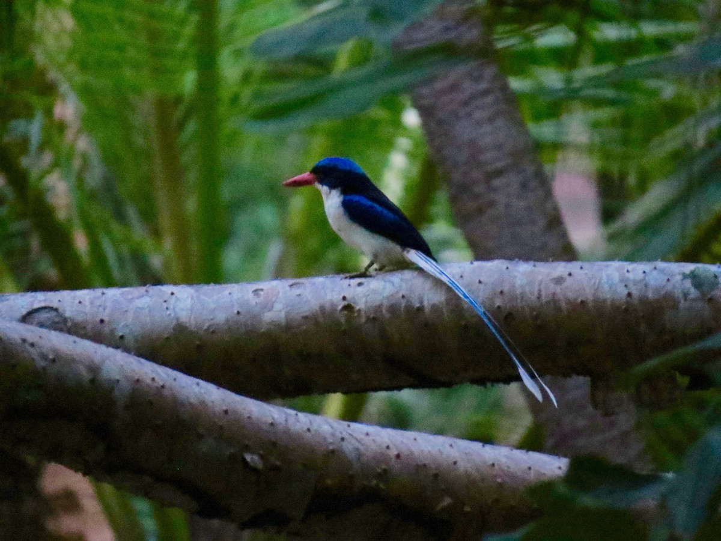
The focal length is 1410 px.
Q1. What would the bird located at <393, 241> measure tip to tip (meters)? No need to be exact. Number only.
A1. 0.3

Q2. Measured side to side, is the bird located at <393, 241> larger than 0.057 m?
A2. Yep

